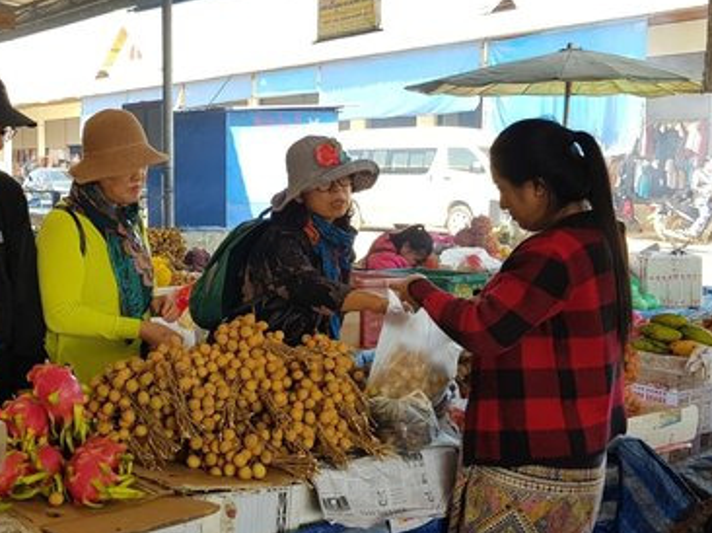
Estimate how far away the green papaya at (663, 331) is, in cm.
376.9
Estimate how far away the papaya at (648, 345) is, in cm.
376.2
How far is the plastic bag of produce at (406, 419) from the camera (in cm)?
235.5
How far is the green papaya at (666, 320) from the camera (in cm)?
387.0
